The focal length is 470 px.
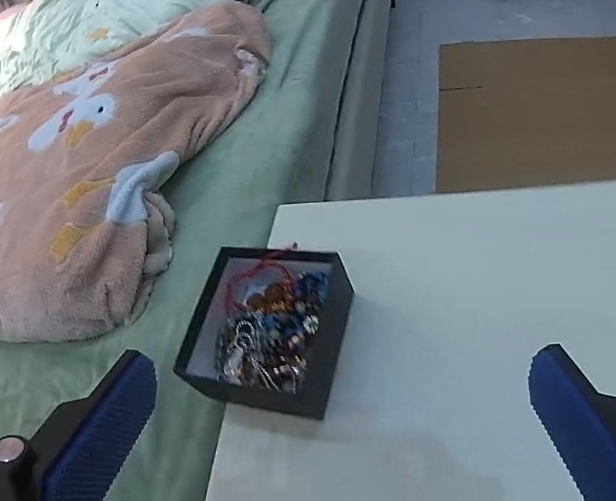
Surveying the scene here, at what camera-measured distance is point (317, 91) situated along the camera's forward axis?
2.170 ft

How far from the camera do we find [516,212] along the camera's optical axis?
0.40 metres

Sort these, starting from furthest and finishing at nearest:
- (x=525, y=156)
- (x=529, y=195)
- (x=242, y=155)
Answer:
1. (x=525, y=156)
2. (x=242, y=155)
3. (x=529, y=195)

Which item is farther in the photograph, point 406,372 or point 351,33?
point 351,33

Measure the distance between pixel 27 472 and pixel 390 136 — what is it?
118.4 centimetres

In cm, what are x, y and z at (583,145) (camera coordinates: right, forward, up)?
(64.1, 95.1, 23.8)

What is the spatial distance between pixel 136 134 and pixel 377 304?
37.4cm

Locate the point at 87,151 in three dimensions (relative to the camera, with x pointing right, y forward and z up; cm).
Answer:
(-28.8, 55.7, 12.2)

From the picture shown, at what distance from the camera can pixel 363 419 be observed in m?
0.34

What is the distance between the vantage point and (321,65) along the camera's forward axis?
700 mm

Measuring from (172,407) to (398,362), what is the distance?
0.662 ft

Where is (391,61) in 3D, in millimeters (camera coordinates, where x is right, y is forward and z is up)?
(255, 1379, 589)

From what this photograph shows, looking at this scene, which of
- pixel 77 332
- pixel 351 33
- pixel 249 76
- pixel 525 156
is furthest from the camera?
pixel 525 156

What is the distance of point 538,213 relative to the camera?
0.39 m

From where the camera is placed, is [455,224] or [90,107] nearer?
[455,224]

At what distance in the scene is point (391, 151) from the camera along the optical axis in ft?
3.74

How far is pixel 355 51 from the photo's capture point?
3.152ft

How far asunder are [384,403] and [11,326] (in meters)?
0.42

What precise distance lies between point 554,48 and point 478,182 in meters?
0.59

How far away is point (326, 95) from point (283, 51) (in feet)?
0.34

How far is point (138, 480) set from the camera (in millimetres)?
362

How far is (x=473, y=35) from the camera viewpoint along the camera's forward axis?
1336 mm

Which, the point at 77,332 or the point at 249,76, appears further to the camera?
the point at 249,76
